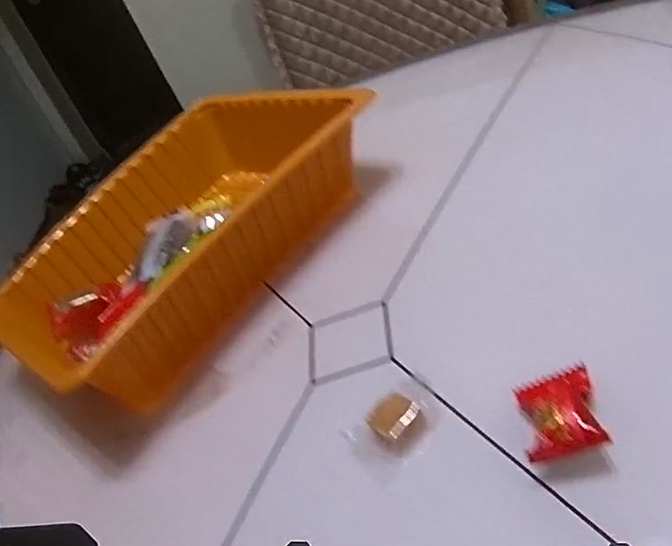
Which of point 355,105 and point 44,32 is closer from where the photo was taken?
point 355,105

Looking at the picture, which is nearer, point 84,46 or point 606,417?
point 606,417

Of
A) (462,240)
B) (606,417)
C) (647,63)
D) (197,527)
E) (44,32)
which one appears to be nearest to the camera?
(606,417)

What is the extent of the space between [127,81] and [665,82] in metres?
2.987

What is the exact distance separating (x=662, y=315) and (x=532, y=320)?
0.065 meters

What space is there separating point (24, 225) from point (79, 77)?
82.6 cm

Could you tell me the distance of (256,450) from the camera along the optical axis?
329 mm

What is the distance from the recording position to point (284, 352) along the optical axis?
377 millimetres

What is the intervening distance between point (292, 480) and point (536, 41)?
1.526 feet

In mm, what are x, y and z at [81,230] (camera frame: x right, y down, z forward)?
(-208, -41, 511)

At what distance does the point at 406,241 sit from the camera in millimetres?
408

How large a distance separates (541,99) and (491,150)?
0.078m

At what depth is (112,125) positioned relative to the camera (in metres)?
3.196

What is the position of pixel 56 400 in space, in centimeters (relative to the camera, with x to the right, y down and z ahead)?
(-20.9, 8.4, 45.2)

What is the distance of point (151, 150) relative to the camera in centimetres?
54.5

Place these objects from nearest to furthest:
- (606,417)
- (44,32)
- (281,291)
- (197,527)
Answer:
(606,417) → (197,527) → (281,291) → (44,32)

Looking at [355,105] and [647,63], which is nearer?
[355,105]

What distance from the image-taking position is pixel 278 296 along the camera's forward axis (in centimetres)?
42.1

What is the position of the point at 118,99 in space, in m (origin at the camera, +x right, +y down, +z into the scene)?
(-1.092, -0.886, 3.091)

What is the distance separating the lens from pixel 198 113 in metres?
0.567

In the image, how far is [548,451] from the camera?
0.239 metres

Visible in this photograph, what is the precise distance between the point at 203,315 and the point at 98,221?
181mm

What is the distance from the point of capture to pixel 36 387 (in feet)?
1.572
